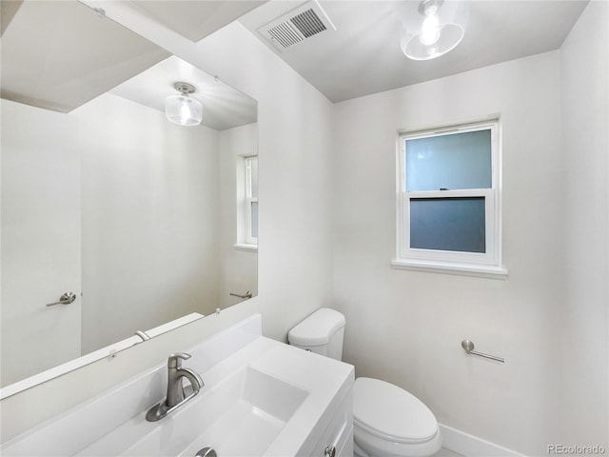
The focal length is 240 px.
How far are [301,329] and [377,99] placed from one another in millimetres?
1697

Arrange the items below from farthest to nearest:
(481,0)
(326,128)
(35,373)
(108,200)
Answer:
1. (326,128)
2. (481,0)
3. (108,200)
4. (35,373)

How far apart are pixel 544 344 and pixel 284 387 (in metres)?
1.52

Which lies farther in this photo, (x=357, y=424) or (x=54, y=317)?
(x=357, y=424)

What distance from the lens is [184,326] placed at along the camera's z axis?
0.90m

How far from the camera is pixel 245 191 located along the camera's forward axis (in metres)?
1.18

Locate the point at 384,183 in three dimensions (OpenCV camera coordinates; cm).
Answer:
(59, -33, 175)

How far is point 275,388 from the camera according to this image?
0.89m

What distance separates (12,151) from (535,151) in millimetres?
2154

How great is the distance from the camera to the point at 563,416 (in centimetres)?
129

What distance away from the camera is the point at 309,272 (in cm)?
166

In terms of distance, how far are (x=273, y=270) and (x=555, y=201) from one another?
5.25 feet

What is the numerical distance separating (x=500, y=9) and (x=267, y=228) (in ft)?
4.78

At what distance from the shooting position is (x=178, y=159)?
0.94 meters

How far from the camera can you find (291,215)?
4.82 feet

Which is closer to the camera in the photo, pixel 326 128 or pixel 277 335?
pixel 277 335

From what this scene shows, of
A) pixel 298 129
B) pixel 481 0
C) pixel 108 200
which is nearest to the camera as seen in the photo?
pixel 108 200

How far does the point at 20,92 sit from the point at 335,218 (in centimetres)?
169

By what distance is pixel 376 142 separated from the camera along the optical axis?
1770mm

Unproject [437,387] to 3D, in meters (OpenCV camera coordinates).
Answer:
(0.90, 1.08, 1.61)

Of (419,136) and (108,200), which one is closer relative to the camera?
(108,200)

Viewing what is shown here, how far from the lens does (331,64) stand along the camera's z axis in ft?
4.65

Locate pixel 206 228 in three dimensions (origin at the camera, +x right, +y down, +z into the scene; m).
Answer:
(-0.43, 0.00, 1.05)
